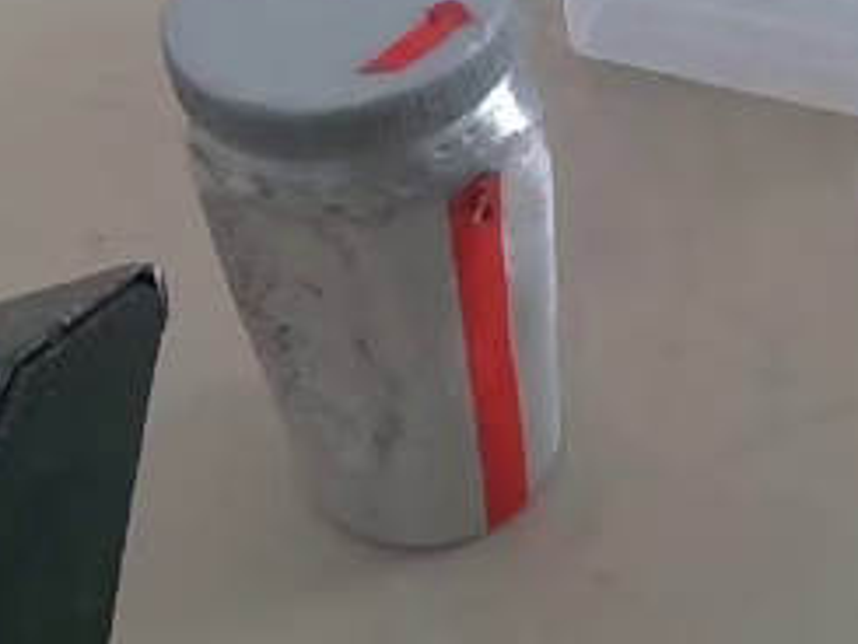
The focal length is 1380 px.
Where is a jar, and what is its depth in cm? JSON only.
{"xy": [369, 155], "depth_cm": 18.0}
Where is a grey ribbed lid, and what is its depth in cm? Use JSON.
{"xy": [285, 19], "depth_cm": 18.4}
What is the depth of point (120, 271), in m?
0.10
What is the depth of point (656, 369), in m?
0.27
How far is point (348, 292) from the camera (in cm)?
19.6
